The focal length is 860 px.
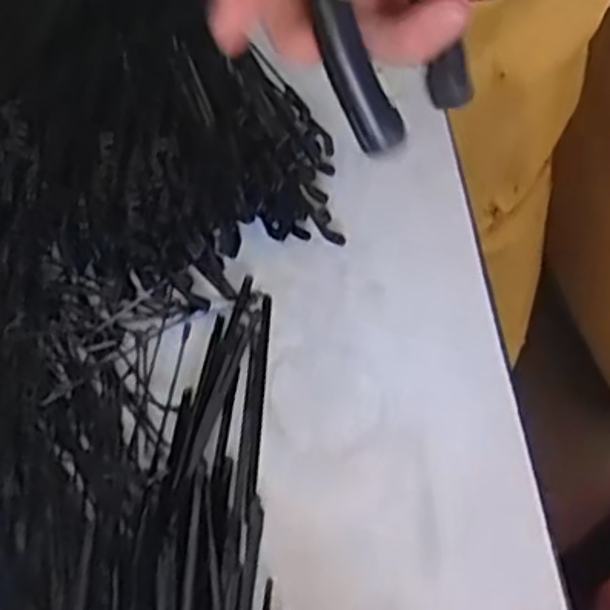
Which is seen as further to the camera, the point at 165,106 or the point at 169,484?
the point at 165,106

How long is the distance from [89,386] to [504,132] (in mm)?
399

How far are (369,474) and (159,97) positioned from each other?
0.697ft

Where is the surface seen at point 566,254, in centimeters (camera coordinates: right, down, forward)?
(27.2, -5.5, 89.3)

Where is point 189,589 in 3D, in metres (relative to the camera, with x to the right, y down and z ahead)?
(-0.044, 0.107, 0.356)

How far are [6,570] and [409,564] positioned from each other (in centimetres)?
15.9

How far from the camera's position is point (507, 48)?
1.904 ft

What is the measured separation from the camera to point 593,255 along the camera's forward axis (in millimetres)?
876

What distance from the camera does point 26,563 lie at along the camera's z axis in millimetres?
365

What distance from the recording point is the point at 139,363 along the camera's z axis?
15.59 inches

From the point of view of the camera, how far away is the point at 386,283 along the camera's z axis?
1.310ft

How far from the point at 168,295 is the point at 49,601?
0.132m

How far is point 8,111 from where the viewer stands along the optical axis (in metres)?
0.414

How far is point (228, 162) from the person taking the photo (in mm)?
410

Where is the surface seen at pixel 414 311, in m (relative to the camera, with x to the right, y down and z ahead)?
(0.050, 0.001, 0.393)

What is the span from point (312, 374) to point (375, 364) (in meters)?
0.028

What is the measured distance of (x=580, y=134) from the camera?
76.5 cm

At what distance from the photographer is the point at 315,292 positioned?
0.402m

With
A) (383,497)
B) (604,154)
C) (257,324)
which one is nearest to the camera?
(383,497)

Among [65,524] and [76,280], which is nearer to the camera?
[65,524]

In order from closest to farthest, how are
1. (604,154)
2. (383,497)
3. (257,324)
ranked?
(383,497), (257,324), (604,154)

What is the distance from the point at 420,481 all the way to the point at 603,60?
1.504ft

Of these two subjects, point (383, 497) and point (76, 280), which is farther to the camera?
point (76, 280)
